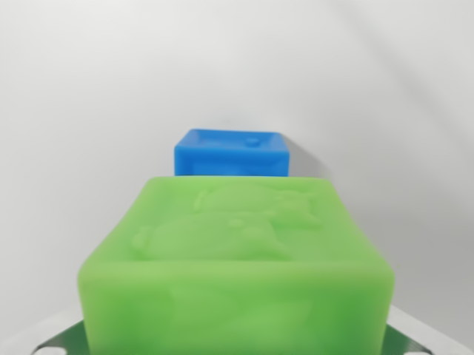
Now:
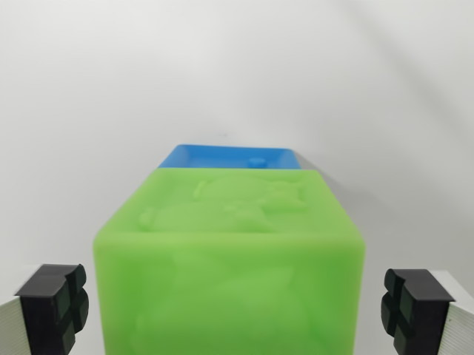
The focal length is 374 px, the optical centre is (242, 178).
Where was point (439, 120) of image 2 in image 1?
[395, 109]
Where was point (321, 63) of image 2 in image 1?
[302, 65]
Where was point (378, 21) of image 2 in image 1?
[346, 33]
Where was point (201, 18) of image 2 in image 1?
[210, 31]
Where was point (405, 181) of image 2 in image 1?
[370, 158]
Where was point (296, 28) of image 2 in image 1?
[282, 38]
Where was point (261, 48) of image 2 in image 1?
[255, 54]
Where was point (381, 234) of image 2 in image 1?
[352, 201]
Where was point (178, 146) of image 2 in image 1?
[189, 130]
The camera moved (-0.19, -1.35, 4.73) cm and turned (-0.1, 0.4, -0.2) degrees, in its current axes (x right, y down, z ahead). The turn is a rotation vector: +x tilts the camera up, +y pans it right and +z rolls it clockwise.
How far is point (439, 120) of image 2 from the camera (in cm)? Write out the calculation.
Same point in image 1: (395, 109)
Lens distortion: small
Without the rotation = (395, 109) rotated by (0.1, -0.4, 0.2) degrees = (392, 109)
Parallax in x = 392 - 439 = -47 px
Pixels from centre = 392 - 242 = 150 px
Depth = (focal length * move right - pixels from centre * move ahead) / parallax = (374 * (-0.19) - 150 * 4.73) / (-47) = (-71.06 - 709.5) / (-47) = -780.56 / (-47) = 16.6 cm
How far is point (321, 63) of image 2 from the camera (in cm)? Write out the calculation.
Same point in image 1: (302, 65)
Lens distortion: small
Without the rotation = (302, 65) rotated by (0.1, -0.4, 0.2) degrees = (300, 65)
Parallax in x = 300 - 321 = -21 px
Pixels from centre = 300 - 242 = 58 px
Depth = (focal length * move right - pixels from centre * move ahead) / parallax = (374 * (-0.19) - 58 * 4.73) / (-21) = (-71.06 - 274.34) / (-21) = -345.4 / (-21) = 16.4 cm
